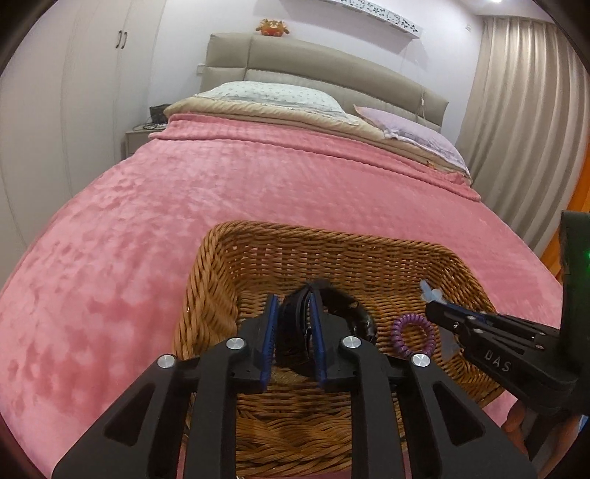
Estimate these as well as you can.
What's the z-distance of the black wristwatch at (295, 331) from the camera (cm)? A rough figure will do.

Roughly 11 cm

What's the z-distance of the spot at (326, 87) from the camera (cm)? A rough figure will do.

Roughly 123 cm

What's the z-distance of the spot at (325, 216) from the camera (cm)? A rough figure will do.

Roughly 37 cm

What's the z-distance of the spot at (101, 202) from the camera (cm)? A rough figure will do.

Roughly 27 cm

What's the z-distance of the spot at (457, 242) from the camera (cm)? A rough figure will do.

Roughly 43 cm

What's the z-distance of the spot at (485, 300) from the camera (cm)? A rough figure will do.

Roughly 18 cm

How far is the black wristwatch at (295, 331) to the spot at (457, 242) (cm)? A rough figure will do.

Roughly 49 cm

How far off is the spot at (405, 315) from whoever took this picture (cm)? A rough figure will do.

Roughly 19 cm

